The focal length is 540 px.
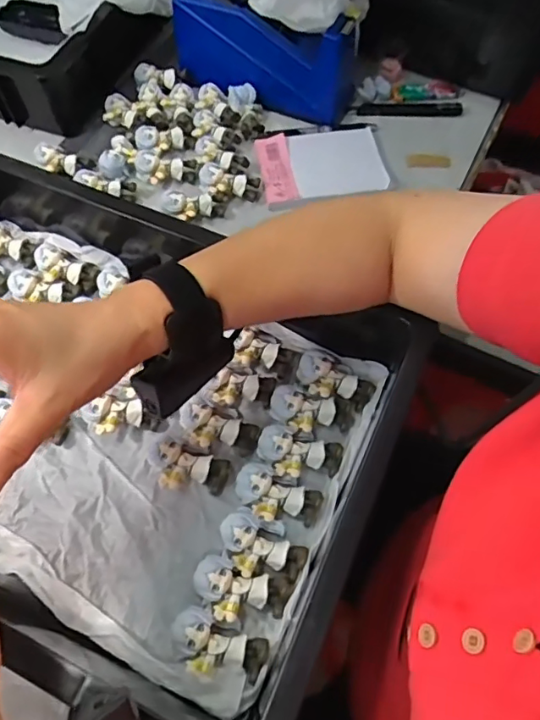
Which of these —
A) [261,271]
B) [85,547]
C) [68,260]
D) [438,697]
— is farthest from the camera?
[68,260]

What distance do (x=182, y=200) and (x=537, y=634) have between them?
0.42m

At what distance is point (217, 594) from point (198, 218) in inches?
13.03

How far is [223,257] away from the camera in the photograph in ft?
1.06

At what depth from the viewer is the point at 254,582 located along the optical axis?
349 mm

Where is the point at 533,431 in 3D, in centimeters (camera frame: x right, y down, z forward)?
(12.3, 3.3, 25.0)

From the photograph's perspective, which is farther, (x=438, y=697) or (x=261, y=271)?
(x=261, y=271)

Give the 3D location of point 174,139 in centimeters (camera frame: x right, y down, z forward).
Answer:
(-9.6, -22.2, 54.0)

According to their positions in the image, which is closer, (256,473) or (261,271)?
(261,271)

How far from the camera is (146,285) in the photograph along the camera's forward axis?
0.31 m

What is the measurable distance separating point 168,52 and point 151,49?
0.055ft

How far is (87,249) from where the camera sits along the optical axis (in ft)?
1.55

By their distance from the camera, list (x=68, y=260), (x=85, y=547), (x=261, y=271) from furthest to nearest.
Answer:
(x=68, y=260) → (x=85, y=547) → (x=261, y=271)

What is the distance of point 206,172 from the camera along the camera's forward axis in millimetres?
510

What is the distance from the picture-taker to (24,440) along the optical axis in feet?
0.83

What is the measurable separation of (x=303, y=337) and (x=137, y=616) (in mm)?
236

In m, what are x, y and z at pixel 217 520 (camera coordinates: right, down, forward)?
(-0.038, 0.114, 0.383)

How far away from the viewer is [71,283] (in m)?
0.47

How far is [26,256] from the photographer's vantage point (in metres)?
0.48

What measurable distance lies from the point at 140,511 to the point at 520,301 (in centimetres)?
28.5

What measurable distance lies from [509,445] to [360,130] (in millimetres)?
368

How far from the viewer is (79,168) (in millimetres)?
522

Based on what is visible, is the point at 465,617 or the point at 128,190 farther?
the point at 128,190
